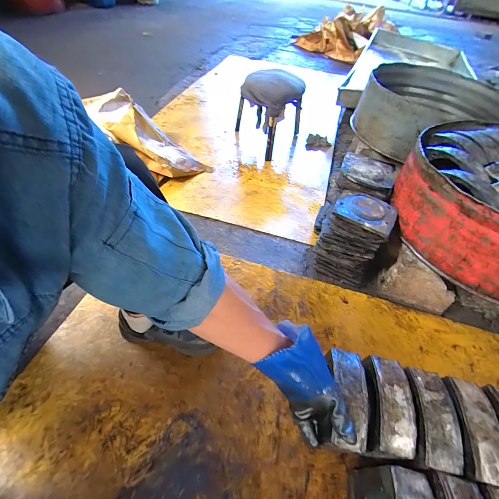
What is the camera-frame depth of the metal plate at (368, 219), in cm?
73.5
